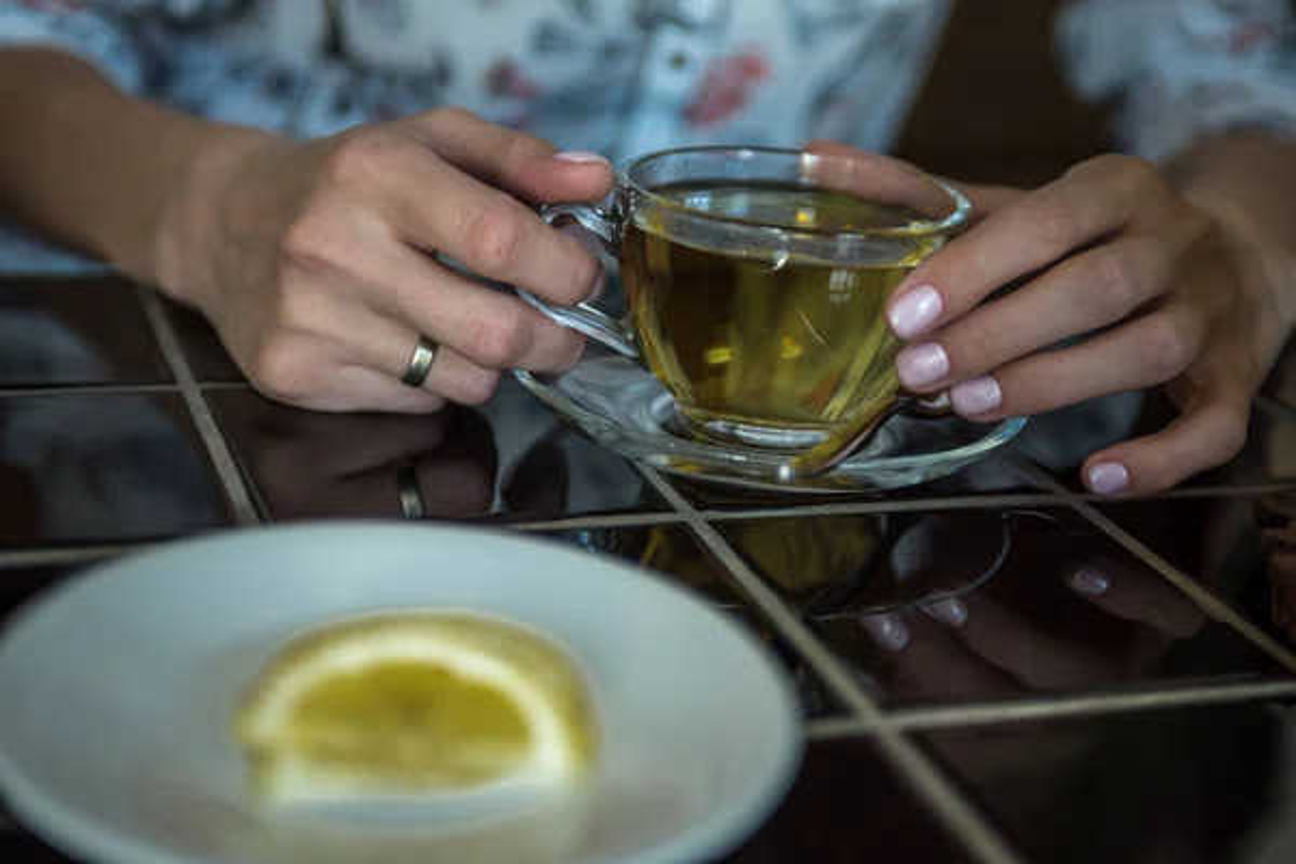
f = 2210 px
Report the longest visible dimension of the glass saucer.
5.0 in
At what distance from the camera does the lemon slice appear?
16.4 in
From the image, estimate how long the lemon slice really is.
2.6 in
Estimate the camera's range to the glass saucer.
21.9 in
